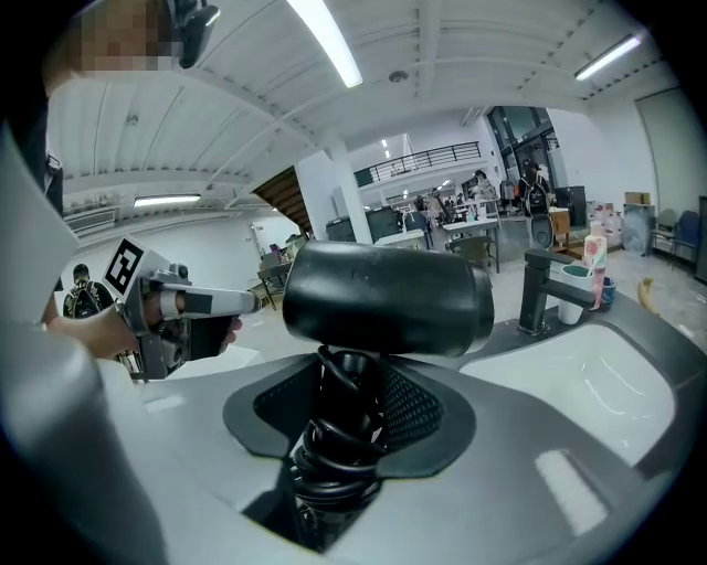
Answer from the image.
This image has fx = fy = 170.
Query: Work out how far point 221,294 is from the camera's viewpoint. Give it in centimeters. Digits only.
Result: 14.7
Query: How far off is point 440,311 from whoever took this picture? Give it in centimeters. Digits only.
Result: 8.5
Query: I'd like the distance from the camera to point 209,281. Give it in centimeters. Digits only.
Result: 345.1
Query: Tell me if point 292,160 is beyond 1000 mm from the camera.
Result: yes
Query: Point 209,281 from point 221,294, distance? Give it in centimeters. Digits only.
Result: 480.0
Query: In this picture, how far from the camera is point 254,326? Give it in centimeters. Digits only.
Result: 282.8
